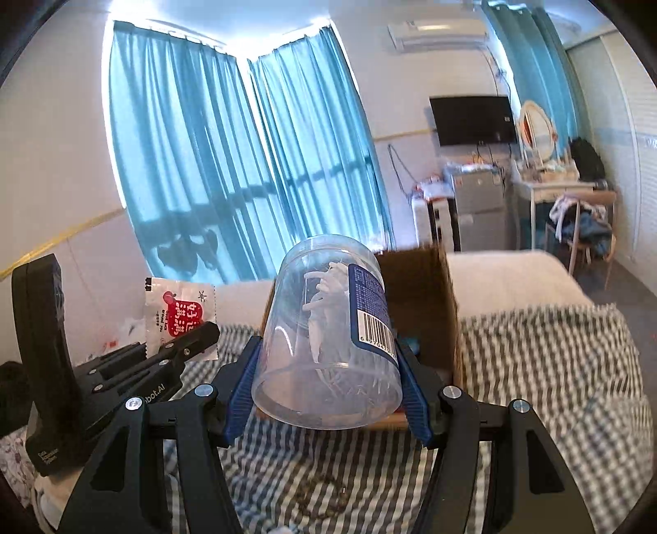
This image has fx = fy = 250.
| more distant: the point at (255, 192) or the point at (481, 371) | The point at (255, 192) |
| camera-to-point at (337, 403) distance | 9.6 centimetres |
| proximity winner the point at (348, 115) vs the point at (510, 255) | The point at (510, 255) |
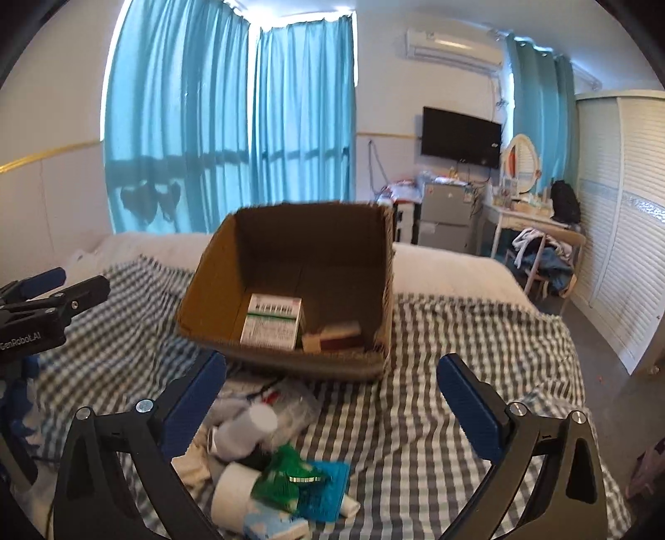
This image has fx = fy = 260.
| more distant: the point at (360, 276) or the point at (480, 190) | The point at (480, 190) |
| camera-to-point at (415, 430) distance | 24.6 centimetres |
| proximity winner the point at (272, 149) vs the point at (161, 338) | The point at (161, 338) |
